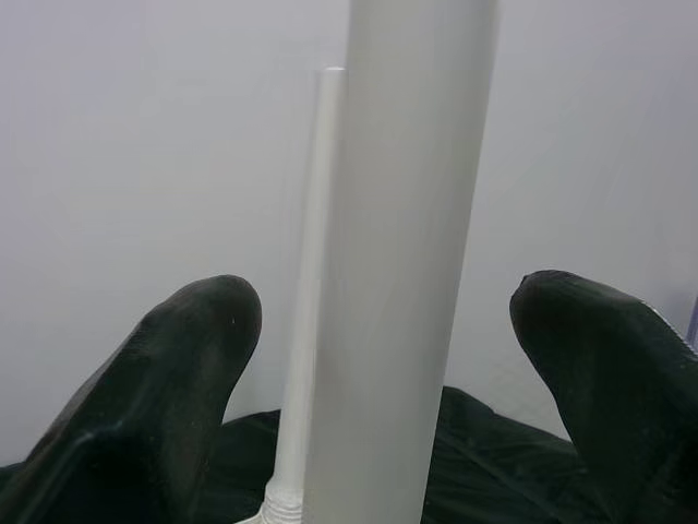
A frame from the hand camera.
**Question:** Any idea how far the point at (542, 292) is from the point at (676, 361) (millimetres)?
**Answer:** 32 mm

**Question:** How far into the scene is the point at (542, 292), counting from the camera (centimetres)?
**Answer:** 9.1 cm

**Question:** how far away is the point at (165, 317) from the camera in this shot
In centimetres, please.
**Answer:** 7.1 cm

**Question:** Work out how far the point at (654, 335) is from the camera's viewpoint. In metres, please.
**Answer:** 0.065 m

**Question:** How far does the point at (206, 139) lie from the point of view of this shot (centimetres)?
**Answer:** 44.5 cm

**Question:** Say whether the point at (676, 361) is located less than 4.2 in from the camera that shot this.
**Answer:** Yes

